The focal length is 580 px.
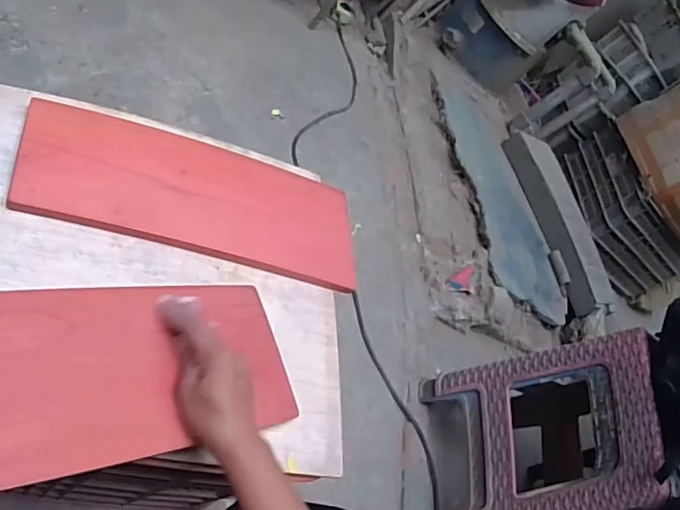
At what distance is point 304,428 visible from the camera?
23.62 inches

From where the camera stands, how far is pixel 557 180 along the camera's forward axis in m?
1.80

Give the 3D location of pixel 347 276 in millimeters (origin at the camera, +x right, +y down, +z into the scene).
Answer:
(9, 26, 728)

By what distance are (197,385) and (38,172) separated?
28.0 centimetres

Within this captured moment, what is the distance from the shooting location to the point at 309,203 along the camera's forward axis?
0.73 m

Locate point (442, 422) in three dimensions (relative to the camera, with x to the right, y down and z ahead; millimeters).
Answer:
(240, 350, 1243)

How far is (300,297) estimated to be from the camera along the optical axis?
68.2 cm

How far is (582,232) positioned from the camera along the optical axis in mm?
1743

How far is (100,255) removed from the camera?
0.54 m

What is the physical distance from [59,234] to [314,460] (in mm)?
354

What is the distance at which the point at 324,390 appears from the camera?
0.64 metres

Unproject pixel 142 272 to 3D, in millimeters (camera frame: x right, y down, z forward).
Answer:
(-198, 16, 564)

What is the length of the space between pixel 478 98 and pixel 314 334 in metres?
1.44

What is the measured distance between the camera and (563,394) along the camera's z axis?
1262 mm

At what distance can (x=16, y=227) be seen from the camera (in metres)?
0.50
